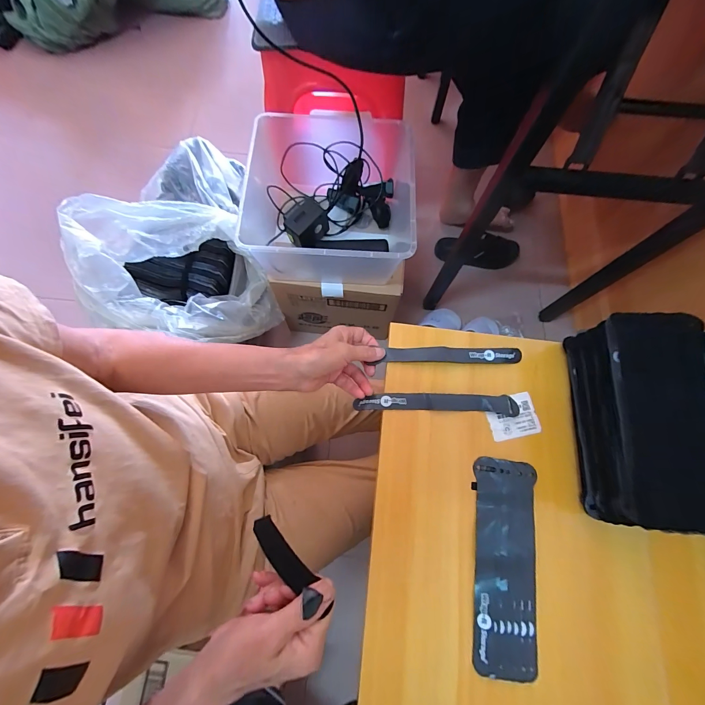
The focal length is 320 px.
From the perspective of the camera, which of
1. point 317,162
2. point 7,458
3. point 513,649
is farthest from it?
point 317,162

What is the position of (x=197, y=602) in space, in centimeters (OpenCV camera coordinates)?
(-16.3, 26.3, 33.9)

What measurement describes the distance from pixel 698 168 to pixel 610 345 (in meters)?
0.357

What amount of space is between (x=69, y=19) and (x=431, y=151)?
4.631 ft

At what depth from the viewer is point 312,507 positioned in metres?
0.481

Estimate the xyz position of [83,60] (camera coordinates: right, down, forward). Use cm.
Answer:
(-115.2, -124.8, 137.8)

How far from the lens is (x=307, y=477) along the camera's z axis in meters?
0.516

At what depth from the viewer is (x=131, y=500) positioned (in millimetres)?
256

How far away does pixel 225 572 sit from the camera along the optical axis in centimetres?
36.8

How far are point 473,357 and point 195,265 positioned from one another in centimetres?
61.3

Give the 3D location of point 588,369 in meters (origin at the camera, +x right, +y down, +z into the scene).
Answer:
(0.259, 0.019, 0.353)

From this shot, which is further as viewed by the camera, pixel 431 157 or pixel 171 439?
pixel 431 157

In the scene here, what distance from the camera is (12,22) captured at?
1211mm

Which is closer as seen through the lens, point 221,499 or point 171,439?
point 171,439

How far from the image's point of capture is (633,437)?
1.031ft

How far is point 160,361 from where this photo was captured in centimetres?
32.7

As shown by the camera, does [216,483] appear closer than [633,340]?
No

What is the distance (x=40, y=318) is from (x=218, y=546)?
0.287m

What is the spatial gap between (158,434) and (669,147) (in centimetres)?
143.4

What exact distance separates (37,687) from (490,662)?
35.2 cm

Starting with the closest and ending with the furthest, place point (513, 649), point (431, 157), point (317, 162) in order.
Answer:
point (513, 649), point (317, 162), point (431, 157)

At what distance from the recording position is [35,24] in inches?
46.89

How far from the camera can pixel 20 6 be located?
117.8 centimetres
